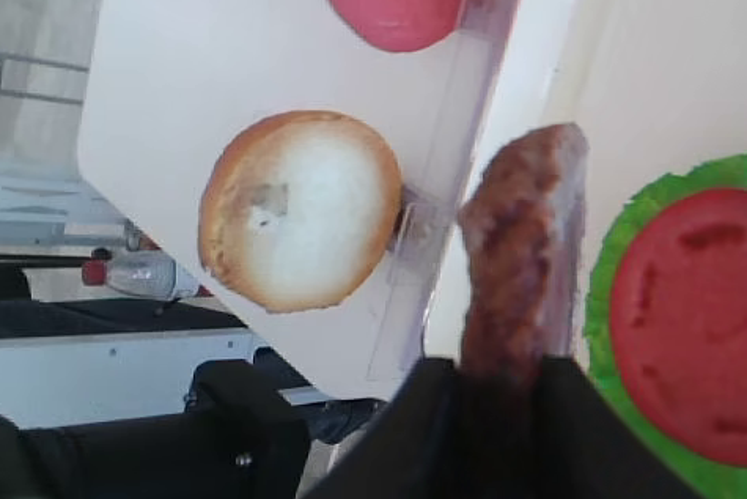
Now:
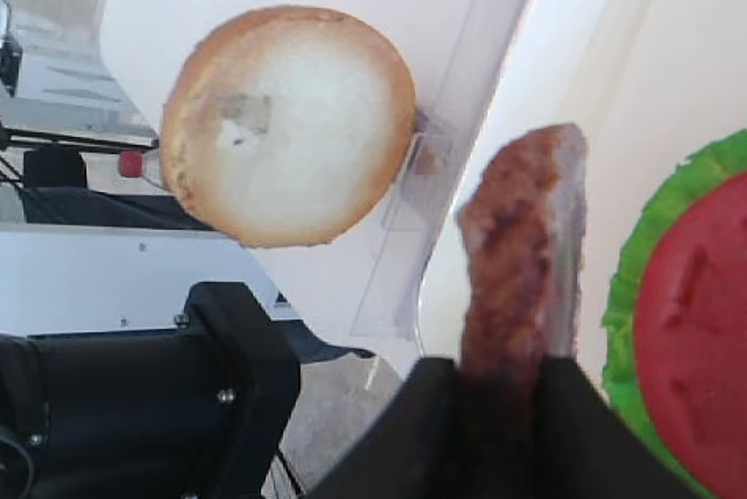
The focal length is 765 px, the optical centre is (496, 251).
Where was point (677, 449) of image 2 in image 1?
[652, 419]
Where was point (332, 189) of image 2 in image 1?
[339, 258]
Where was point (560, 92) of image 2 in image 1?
hidden
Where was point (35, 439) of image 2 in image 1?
out of view
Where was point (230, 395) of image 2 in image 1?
[247, 459]
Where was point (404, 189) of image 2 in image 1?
[402, 250]
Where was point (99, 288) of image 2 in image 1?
[75, 394]
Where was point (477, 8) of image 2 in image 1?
[450, 99]
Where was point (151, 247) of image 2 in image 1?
[121, 352]
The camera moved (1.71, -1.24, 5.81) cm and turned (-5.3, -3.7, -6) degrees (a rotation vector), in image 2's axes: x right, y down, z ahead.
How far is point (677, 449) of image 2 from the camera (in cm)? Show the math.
In image 1: (652, 419)
Lens distortion: small
Corrected for the turn = (652, 419) rotated by (5.3, 3.7, 6) degrees = (686, 366)
Disparity in y = 366 − 449 = -83 px
Pixels from centre = 366 − 251 = 115 px
Depth = (focal length × move down − pixels from centre × move ahead) / disparity = (765 × (-1.24) − 115 × 5.81) / (-83) = (-948.6 − 668.15) / (-83) = -1616.75 / (-83) = 19.5 cm
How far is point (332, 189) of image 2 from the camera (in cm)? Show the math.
In image 1: (339, 258)
Lens distortion: small
Corrected for the turn = (339, 258) rotated by (5.3, 3.7, 6) degrees = (393, 174)
Disparity in x = 393 − 332 = 61 px
Pixels from centre = 393 − 496 = -103 px
Depth = (focal length × move right − pixels from centre × move ahead) / disparity = (765 × 1.71 − (-103) × 5.81) / 61 = (1308.15 − (-598.43)) / 61 = 1906.58 / 61 = 31.3 cm
